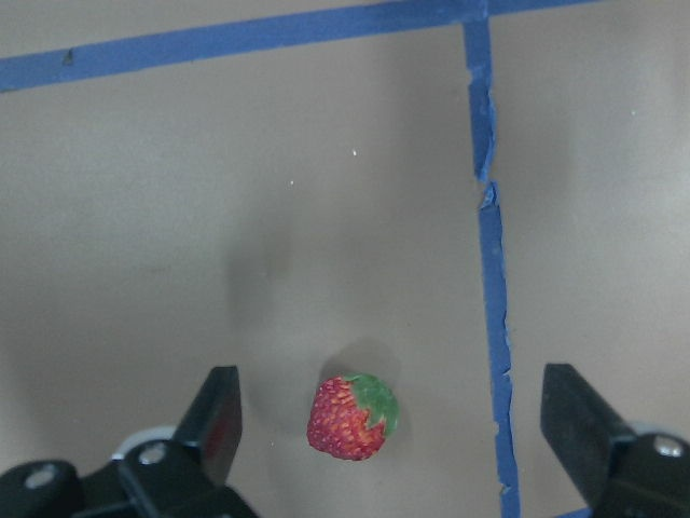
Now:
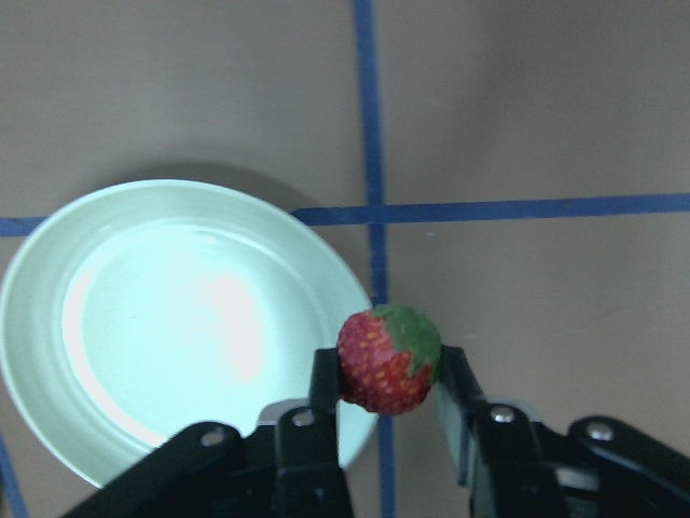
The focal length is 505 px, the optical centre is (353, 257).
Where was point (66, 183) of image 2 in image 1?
out of view
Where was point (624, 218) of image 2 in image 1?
[170, 70]
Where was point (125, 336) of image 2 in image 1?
out of view
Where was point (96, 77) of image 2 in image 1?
out of view
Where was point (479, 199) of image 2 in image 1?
out of view
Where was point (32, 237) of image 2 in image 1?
out of view
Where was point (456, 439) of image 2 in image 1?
on the gripper
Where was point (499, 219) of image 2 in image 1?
out of view
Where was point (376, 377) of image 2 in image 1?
moved
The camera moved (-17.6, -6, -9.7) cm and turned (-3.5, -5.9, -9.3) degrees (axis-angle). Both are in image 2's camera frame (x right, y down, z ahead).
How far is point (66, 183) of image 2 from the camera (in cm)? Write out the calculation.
In image 1: out of view, so can't triangulate
Depth ≈ 25.6 cm
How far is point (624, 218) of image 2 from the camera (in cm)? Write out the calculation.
In image 1: (170, 70)
Lens distortion: small
Corrected for the turn = (170, 70) rotated by (3.5, 5.9, 9.3) degrees = (257, 17)
Disparity in x = 257 − 624 = -367 px
Pixels from centre = 257 − 353 = -96 px
Depth = (focal length × move right − pixels from centre × move ahead) ÷ disparity = (505 × (-17.6) − (-96) × (-9.7)) ÷ (-367) = (-8888 − 931.2) ÷ (-367) = -9819.2 ÷ (-367) = 26.8 cm
